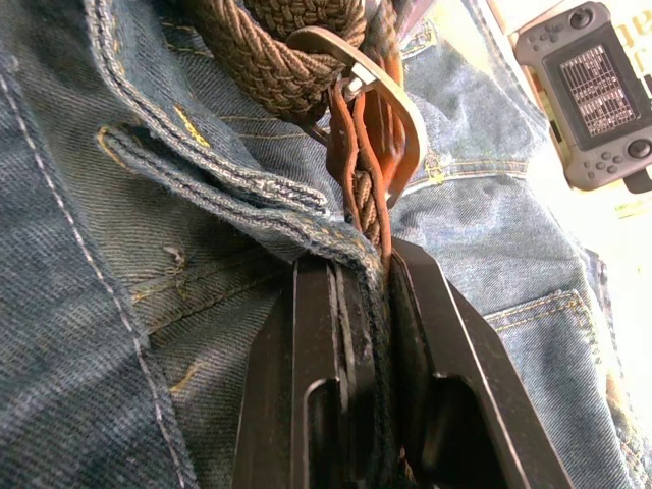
Q1. Work out how far point x=218, y=303 is from the camera's viewpoint. [centimetres] Answer in a sentence.
A1. The camera is 9.4 cm from point x=218, y=303.

Q2. Work out how far point x=120, y=180 is from the camera's viewpoint. [centimetres] Answer in a sentence.
A2. The camera is 9.2 cm from point x=120, y=180.

Q3. Work out how far point x=460, y=340 is from the camera's viewpoint. [centimetres] Answer in a sentence.
A3. The camera is 6.0 cm from point x=460, y=340.

Q4. Work out how far point x=591, y=39 is from the camera's viewpoint. [centimetres] Answer in a sentence.
A4. The camera is 46.0 cm from point x=591, y=39.

Q5. Work out how far point x=204, y=69 is from the camera's viewpoint. [centimetres] Answer in a sentence.
A5. The camera is 11.4 cm from point x=204, y=69.

